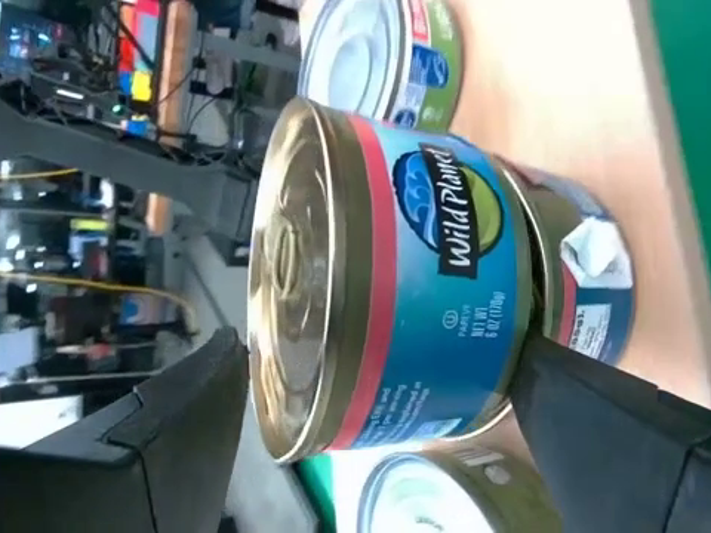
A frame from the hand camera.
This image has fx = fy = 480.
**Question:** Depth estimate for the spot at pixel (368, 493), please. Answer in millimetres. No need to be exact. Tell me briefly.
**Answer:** Maybe 191 millimetres.

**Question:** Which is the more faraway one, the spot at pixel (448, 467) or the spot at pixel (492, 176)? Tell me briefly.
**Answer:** The spot at pixel (448, 467), by depth.

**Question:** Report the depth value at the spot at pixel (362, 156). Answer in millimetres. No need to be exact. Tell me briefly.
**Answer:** 97 millimetres.

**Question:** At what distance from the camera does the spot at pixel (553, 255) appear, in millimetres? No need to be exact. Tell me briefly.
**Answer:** The spot at pixel (553, 255) sits about 117 millimetres away.

